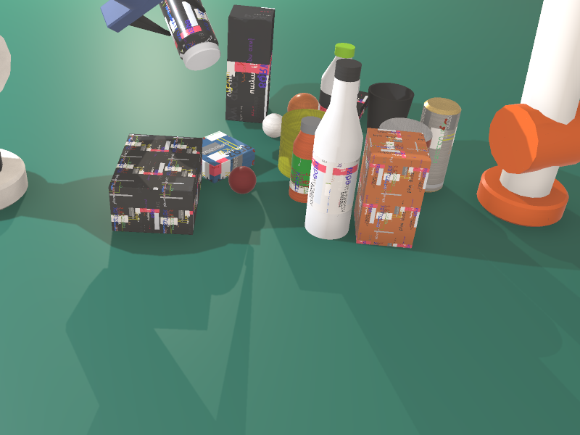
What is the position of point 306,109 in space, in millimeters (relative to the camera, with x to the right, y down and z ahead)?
(25, -166, 1001)

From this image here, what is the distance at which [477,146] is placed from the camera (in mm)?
1121

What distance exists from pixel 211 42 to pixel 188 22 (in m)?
0.047

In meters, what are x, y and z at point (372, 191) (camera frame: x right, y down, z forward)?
(0.102, -0.032, 0.809)

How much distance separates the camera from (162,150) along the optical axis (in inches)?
34.74

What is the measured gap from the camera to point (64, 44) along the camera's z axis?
136.4 centimetres

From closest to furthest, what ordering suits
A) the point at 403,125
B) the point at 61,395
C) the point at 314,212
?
the point at 61,395, the point at 314,212, the point at 403,125

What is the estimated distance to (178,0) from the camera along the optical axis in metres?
1.055

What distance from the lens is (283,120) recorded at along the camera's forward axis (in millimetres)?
961

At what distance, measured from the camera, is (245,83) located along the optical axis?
3.571ft

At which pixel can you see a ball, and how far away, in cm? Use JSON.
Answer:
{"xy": [242, 180], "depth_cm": 90.7}

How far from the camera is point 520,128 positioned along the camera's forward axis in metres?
0.871

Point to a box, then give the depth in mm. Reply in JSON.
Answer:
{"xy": [391, 187], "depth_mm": 805}

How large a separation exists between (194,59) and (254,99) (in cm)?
12.1

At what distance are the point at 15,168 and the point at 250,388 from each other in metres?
0.469

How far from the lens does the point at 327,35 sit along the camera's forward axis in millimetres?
1550

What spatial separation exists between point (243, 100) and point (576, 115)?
52.2 centimetres

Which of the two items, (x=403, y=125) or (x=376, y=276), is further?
(x=403, y=125)

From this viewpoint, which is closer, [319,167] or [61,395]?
[61,395]

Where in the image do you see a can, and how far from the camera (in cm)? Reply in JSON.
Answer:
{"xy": [442, 137], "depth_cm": 92.3}
